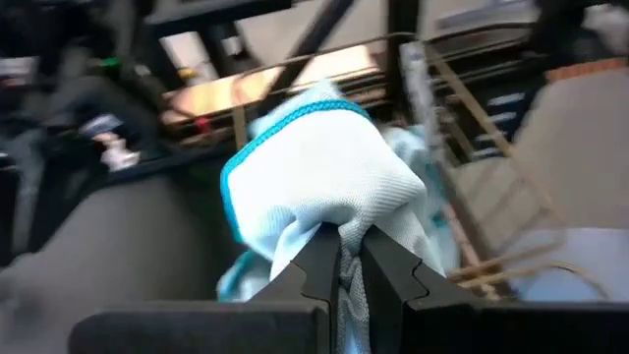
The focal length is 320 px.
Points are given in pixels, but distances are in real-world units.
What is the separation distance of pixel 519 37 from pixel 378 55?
23.5 centimetres

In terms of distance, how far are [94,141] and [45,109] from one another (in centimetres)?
3.7

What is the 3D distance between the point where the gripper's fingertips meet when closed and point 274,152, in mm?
42

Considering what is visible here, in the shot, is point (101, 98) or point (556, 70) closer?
point (101, 98)

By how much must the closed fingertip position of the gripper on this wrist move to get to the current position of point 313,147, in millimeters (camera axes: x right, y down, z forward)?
(-12, -31, 8)

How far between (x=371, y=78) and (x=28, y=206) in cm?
40.1

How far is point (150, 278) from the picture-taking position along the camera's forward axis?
38.0 cm

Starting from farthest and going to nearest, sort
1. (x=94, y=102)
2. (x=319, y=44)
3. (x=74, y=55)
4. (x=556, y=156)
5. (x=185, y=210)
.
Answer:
(x=556, y=156), (x=185, y=210), (x=319, y=44), (x=74, y=55), (x=94, y=102)

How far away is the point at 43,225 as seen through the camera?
232mm

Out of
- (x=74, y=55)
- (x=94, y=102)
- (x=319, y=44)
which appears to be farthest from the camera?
(x=319, y=44)

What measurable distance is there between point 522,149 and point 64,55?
63.84 inches

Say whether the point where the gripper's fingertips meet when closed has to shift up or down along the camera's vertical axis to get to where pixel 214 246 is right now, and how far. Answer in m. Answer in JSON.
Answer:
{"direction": "down", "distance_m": 0.063}

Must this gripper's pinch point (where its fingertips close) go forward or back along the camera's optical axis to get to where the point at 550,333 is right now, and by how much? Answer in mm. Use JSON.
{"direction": "back", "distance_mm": 74}

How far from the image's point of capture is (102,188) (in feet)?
1.563

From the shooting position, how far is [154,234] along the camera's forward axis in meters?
0.417

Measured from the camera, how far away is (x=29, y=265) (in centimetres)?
41.5

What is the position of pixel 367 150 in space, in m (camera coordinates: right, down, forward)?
(0.017, -0.010, 0.111)

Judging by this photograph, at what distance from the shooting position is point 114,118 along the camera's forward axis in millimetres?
244

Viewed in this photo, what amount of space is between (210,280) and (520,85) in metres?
0.506

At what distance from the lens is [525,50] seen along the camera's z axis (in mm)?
472

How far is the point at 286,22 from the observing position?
2.130 m

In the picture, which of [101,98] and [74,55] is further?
[74,55]

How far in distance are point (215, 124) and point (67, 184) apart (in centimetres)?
27.0

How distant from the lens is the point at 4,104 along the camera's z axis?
0.755 feet

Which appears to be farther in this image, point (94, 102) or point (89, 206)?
point (89, 206)

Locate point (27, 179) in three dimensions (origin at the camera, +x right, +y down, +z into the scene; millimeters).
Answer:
(-216, 0, 234)

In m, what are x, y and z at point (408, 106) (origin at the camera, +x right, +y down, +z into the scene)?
(0.117, -0.094, 0.408)
